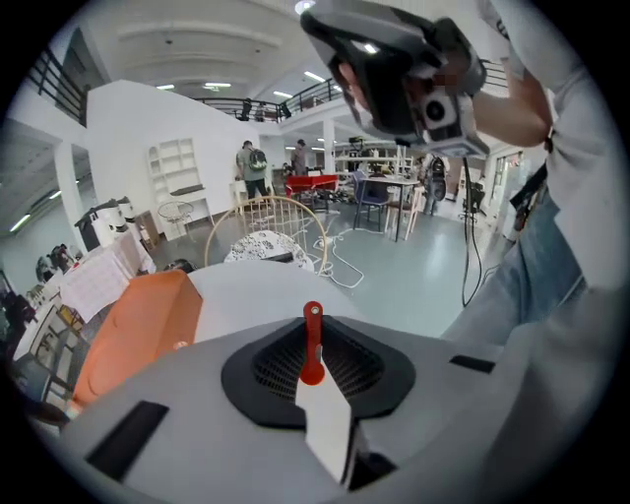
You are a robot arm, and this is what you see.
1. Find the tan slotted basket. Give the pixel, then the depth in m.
can't see any tan slotted basket
2. Give a pixel on a slim red utility knife, and its distance along the optical axis in m.
(311, 339), 0.10 m
